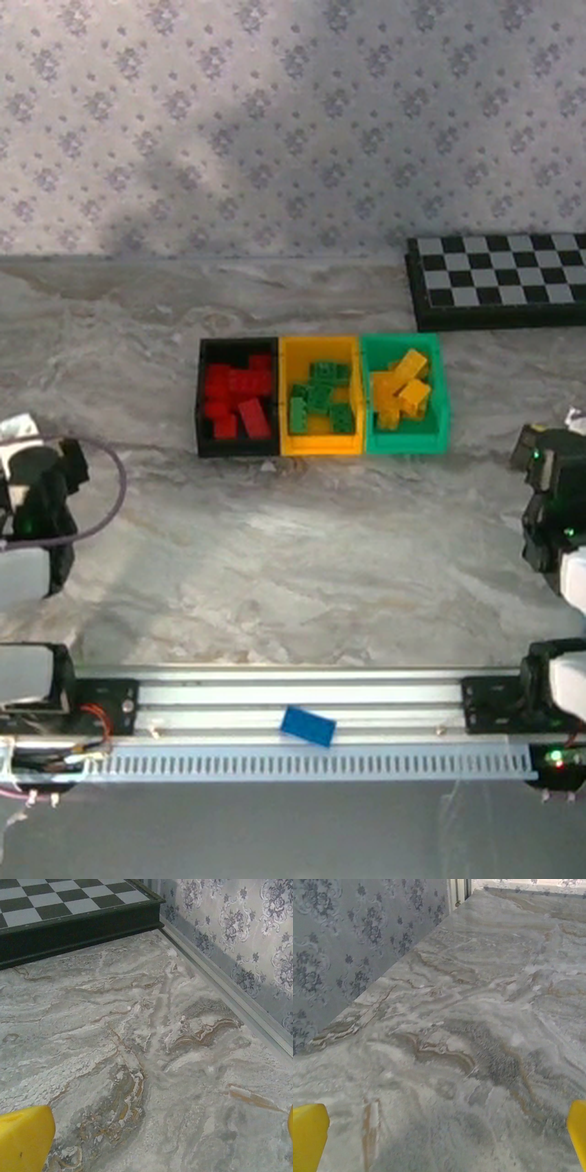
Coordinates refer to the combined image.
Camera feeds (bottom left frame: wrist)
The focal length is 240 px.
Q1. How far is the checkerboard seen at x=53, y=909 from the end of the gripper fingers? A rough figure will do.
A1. 34 centimeters

